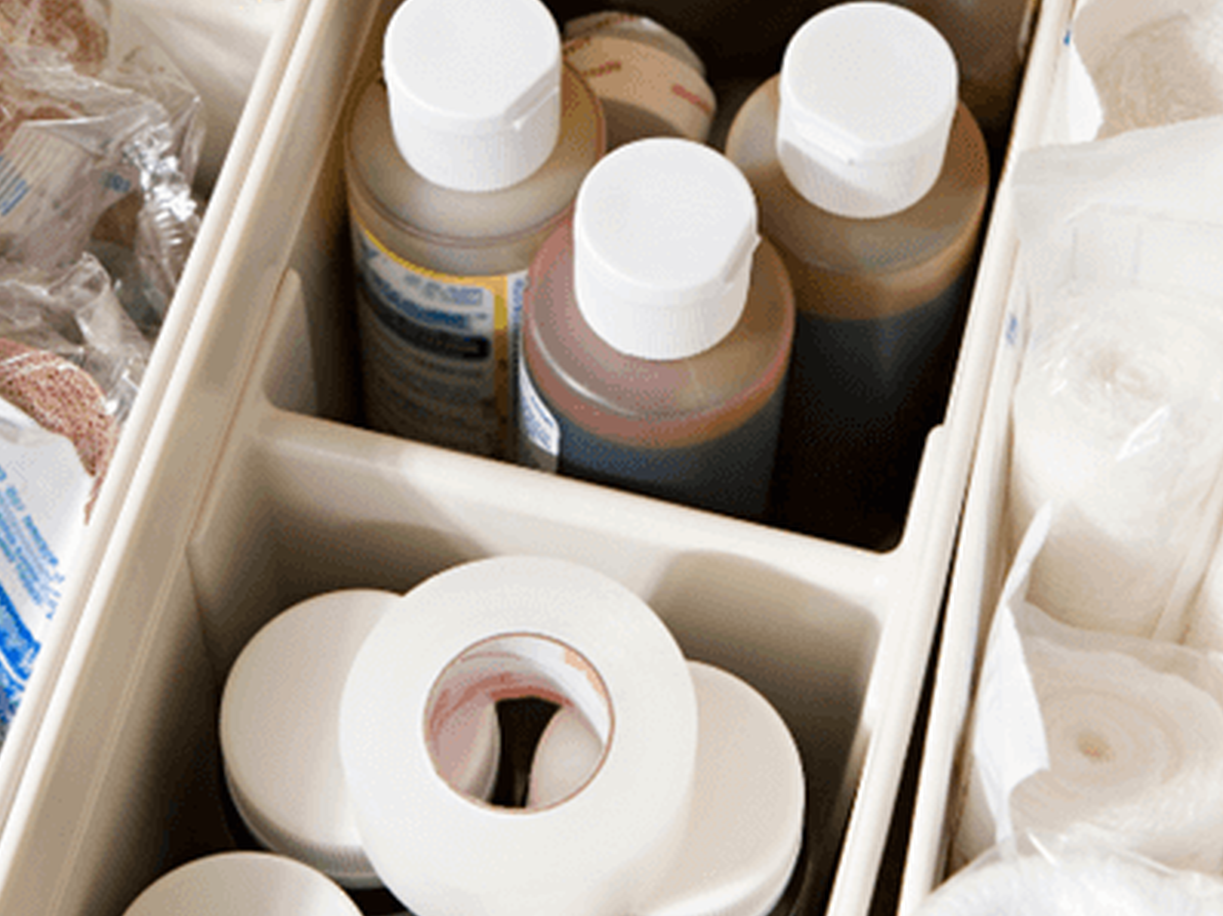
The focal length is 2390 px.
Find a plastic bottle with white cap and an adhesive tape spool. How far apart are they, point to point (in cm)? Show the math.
Plastic bottle with white cap: pixel (865, 253), depth: about 45.8 cm
Adhesive tape spool: pixel (483, 671), depth: about 42.5 cm
Offset across the image: about 10.3 cm
Depth offset = 45.8 - 42.5 = 3.3 cm
Total distance = sqrt(offset across the image^2 + depth offset^2) = sqrt(10.3^2 + 3.3^2) = 10.8 cm
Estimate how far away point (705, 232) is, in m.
0.409
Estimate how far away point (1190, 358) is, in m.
0.414
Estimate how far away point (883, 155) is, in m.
0.432
